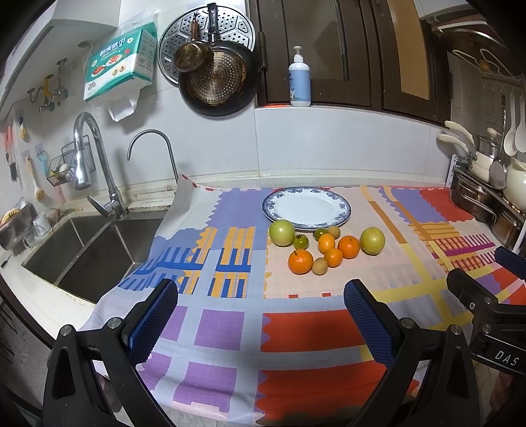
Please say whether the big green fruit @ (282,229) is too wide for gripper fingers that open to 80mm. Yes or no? No.
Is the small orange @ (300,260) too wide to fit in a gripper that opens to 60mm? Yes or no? No.
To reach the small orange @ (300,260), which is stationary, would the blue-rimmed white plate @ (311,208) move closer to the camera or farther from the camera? Closer.
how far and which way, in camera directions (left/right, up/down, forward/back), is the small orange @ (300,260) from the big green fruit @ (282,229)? Right by 23mm, then down by 48mm, then back by 56mm.
